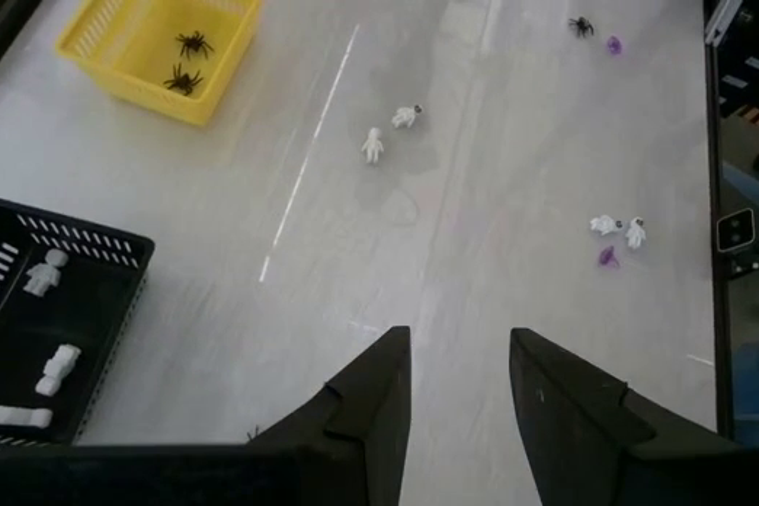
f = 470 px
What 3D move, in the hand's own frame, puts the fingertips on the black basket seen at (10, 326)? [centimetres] left: 29.9 cm; down: 9.7 cm; forward: 19.6 cm
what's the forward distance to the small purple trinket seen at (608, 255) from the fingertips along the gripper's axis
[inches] 14.5 in
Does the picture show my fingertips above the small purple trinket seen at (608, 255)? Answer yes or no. no
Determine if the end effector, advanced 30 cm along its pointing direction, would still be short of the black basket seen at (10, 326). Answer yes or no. no
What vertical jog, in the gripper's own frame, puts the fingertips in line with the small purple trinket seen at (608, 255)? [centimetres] down: 10.1 cm
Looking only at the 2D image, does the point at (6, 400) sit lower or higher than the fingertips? lower
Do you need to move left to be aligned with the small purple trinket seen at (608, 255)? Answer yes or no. no
